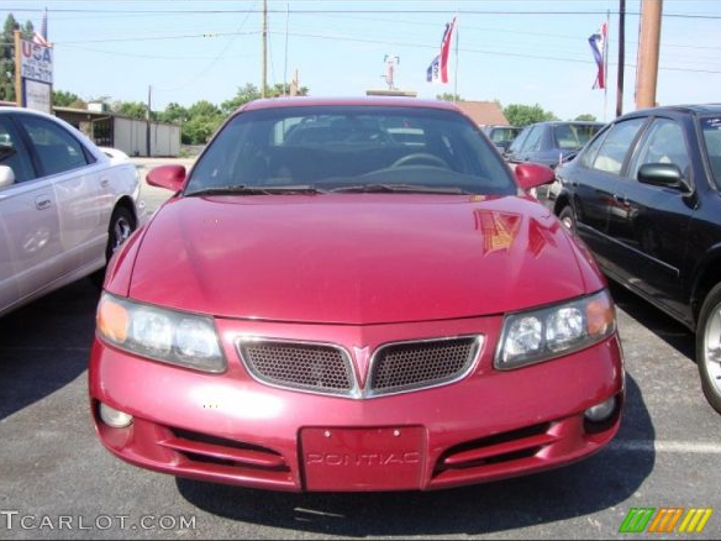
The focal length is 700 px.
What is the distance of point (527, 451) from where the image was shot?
2.19 m

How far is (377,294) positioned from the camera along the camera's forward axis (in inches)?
85.2

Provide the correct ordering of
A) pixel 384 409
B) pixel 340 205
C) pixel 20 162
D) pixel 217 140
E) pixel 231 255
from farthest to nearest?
pixel 20 162, pixel 217 140, pixel 340 205, pixel 231 255, pixel 384 409

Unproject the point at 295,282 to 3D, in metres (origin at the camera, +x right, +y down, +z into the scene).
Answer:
(-0.21, 0.04, 2.23)

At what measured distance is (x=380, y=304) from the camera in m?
2.13

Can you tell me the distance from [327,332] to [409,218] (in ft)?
2.83

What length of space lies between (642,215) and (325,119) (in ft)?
7.10

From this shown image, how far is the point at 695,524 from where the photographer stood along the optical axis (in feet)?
8.08

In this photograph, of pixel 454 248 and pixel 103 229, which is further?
pixel 103 229

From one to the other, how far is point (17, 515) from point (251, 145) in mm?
1985

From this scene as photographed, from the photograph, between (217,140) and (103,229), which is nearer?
(217,140)

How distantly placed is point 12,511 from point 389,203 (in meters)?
1.86

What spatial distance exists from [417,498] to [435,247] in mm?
928

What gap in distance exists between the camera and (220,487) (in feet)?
8.74

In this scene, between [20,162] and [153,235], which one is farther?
[20,162]

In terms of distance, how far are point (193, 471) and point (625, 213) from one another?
3631 millimetres

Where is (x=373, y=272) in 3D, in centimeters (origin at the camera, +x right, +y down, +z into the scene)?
(4, 1, 228)

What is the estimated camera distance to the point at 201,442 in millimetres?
2151

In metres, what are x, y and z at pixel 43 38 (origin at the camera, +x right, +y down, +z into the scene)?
(-9.87, -7.22, 21.54)

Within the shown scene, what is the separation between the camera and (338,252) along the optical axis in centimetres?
240

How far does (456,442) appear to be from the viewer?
2.05m

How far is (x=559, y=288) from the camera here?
2.33 m

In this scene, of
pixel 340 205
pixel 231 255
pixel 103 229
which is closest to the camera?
pixel 231 255
